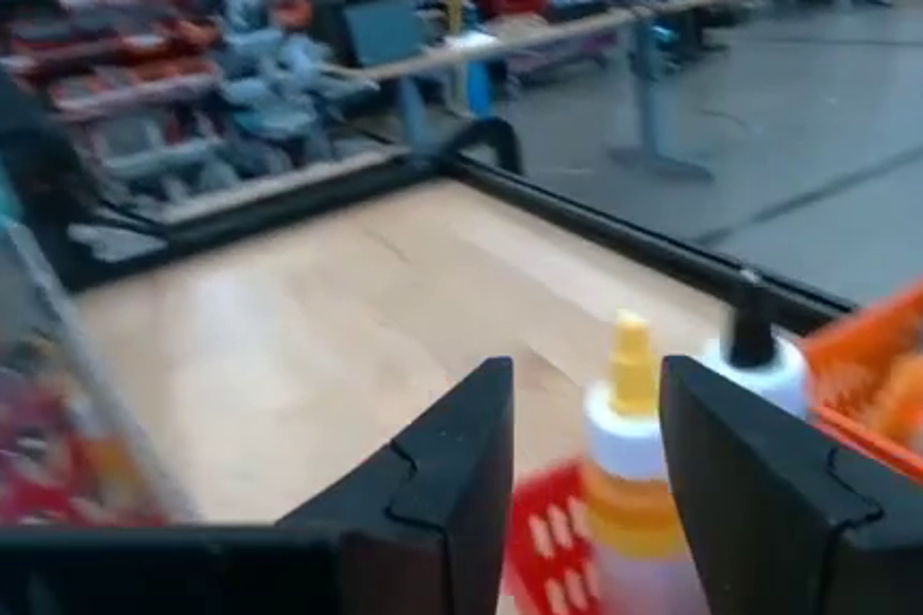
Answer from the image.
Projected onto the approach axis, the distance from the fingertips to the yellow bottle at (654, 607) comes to 5 cm.
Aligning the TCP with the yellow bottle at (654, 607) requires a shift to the right.
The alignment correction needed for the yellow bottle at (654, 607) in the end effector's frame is 3 cm right and 10 cm down.
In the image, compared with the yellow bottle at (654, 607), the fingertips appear higher.
